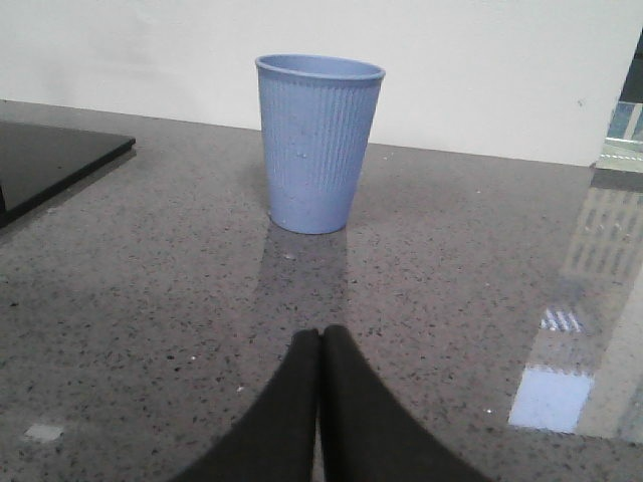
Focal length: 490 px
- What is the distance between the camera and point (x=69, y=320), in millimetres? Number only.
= 233
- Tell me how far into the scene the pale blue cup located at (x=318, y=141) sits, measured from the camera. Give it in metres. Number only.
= 0.294
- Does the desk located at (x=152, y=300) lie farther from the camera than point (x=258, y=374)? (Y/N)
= Y
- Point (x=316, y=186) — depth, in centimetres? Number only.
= 31.2
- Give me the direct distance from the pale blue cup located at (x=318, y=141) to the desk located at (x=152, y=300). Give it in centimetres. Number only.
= 13.0
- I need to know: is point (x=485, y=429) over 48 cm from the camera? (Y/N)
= N
